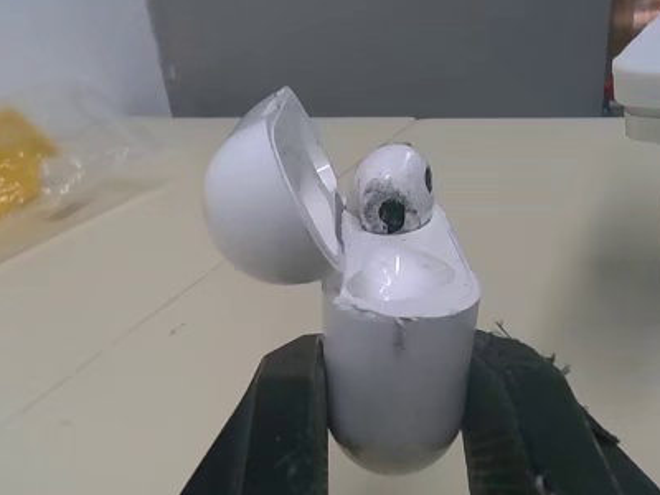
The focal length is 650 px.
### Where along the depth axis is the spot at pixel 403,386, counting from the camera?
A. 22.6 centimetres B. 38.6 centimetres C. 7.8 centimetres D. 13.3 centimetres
C

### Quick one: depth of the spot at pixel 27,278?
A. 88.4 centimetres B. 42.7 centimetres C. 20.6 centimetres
B

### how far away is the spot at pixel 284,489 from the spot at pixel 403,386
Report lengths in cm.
2.2 centimetres

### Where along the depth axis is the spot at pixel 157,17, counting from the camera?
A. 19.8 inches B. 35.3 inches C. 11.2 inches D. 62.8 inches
B

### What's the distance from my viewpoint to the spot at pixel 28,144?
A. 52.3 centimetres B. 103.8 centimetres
A

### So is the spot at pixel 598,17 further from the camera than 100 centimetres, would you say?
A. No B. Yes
A

